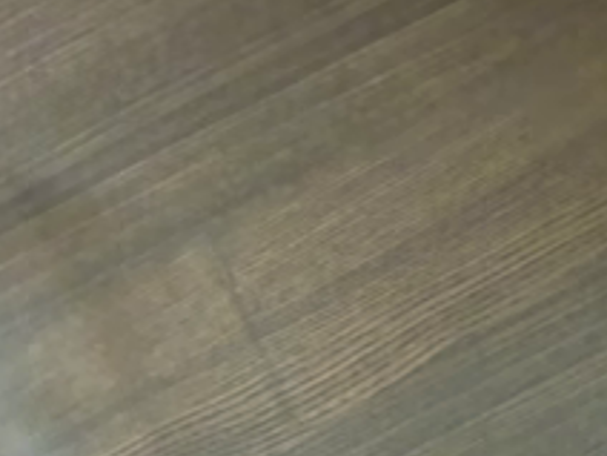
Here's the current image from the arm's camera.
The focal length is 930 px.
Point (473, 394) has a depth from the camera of 380mm.
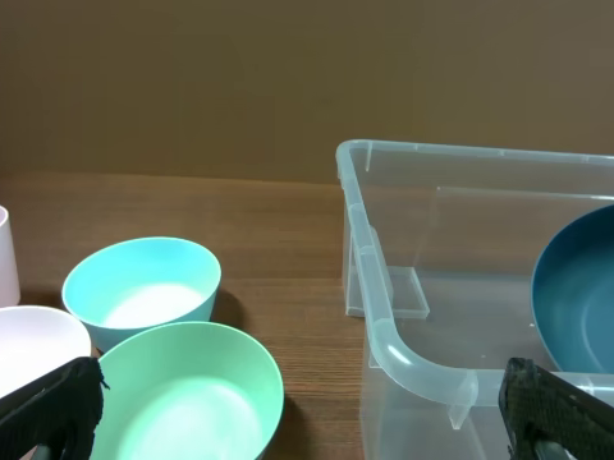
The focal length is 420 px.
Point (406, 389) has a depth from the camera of 162mm.
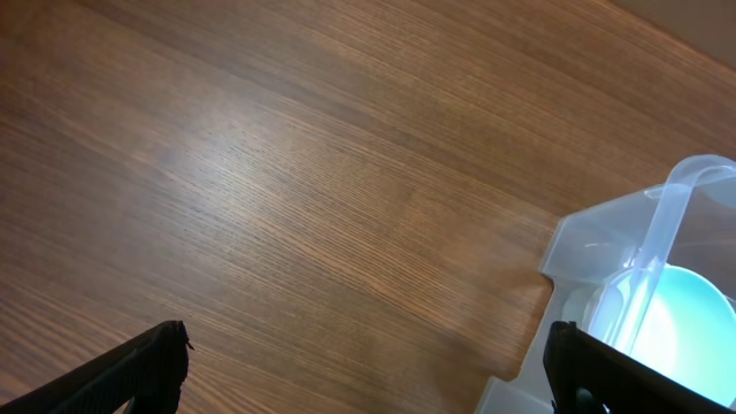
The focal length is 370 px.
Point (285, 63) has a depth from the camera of 342mm.
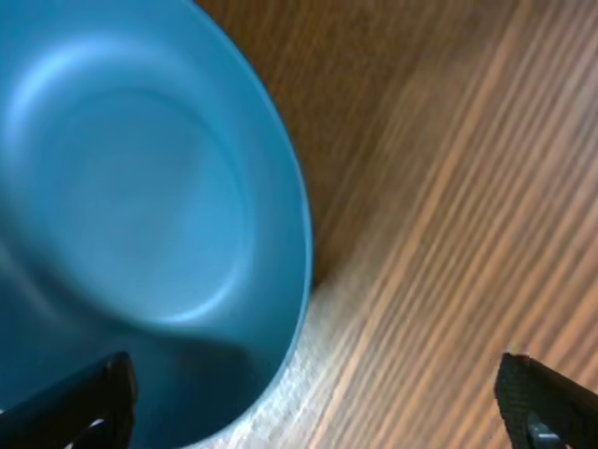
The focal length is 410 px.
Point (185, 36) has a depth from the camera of 166mm.
